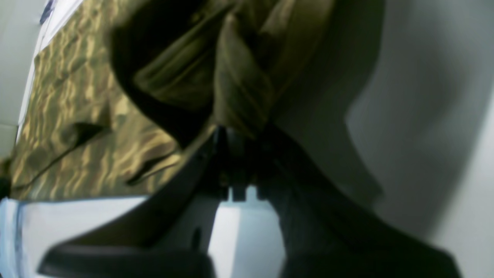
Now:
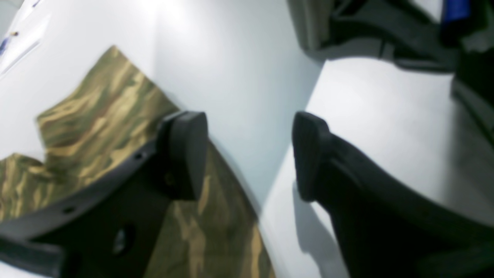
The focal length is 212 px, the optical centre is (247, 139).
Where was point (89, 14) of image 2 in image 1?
out of view
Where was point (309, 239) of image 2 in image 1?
out of view
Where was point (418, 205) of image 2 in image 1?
on the gripper
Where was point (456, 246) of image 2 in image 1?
on the gripper
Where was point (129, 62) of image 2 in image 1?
out of view
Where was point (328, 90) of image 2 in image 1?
out of view
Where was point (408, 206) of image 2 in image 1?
on the gripper
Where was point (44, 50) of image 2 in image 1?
out of view
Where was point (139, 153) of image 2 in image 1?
on the gripper
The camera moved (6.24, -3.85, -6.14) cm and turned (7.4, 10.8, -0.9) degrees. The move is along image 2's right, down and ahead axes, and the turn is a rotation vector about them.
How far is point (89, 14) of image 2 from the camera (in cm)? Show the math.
In image 1: out of view, so can't triangulate
Depth by eye ≈ 35.9 cm
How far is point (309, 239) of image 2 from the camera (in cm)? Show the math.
In image 1: out of view, so can't triangulate
Depth by eye ≈ 15.0 cm
